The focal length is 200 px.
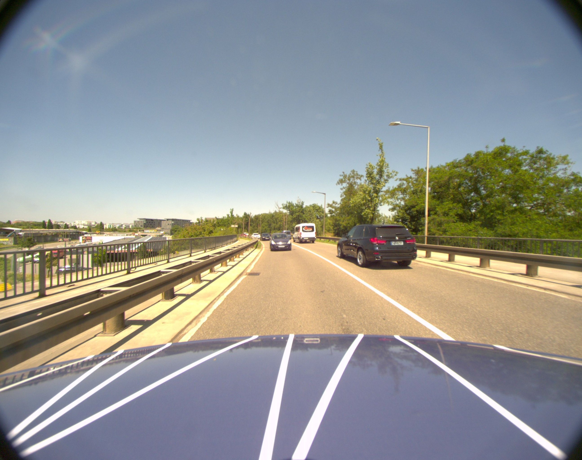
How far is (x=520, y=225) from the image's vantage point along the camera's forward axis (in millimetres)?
12597

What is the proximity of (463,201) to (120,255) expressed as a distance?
75.3ft

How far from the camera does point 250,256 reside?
41.4 feet

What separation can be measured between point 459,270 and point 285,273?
6544 millimetres

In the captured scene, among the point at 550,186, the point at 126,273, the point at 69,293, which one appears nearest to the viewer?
the point at 69,293

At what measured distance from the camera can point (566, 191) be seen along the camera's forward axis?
1293 cm

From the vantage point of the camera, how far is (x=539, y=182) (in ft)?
52.2

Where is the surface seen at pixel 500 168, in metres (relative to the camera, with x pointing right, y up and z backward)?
(14.43, 4.43, -14.13)

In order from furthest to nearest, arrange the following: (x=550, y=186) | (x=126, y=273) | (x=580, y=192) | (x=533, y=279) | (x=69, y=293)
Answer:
(x=580, y=192)
(x=550, y=186)
(x=126, y=273)
(x=533, y=279)
(x=69, y=293)

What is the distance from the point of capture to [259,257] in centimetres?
1272

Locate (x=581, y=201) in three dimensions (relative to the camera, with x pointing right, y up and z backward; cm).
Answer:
(1783, 191, -1260)

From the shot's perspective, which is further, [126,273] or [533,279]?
[126,273]

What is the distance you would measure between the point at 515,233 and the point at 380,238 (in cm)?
1066

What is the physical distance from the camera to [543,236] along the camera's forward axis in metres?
12.3

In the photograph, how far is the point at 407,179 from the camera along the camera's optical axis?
1010 inches

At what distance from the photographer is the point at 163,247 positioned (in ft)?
28.5

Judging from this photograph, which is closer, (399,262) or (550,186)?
(399,262)

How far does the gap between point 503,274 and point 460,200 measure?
44.2 feet

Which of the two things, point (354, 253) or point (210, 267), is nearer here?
point (210, 267)

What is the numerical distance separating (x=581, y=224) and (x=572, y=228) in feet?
3.99

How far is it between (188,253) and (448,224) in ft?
53.3

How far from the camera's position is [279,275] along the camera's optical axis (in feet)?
24.8

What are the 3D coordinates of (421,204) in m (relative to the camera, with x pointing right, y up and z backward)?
(9.96, 2.14, -15.72)
